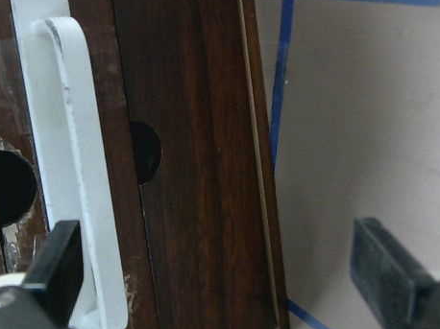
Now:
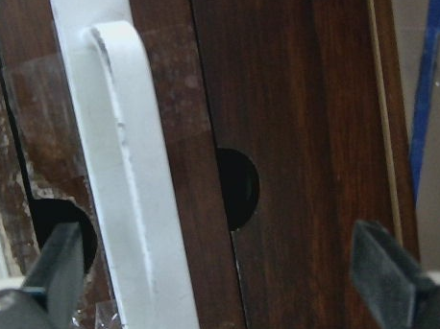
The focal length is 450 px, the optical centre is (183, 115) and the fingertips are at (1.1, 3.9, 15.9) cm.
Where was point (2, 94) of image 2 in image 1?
out of view
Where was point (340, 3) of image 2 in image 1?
[221, 21]
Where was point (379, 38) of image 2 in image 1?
[248, 49]
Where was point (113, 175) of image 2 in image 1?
[52, 134]
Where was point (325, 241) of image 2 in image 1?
[209, 196]
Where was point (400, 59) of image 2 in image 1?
[262, 65]
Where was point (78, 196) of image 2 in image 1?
[23, 149]
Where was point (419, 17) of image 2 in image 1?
[274, 35]
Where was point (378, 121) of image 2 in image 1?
[248, 109]
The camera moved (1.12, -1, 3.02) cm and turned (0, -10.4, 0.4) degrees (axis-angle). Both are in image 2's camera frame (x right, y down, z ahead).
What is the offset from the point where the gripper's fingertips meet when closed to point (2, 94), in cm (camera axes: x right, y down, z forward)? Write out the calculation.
Same point in image 1: out of view, so can't triangulate
Estimated depth ~ 16.4 cm
Right of the camera = (x - centre x) * depth / focal length = (2 - 183) * 16.4 / 450 = -6.6 cm
Down from the camera = (y - centre y) * depth / focal length = (94 - 115) * 16.4 / 450 = -0.8 cm
From the fingertips = (right, down, depth) - fingertips = (-6.6, -0.8, 16.4) - (1.1, 3.9, 15.9) = (-7.7, -4.7, 0.5) cm
Would closing now pinch that exact spot? no
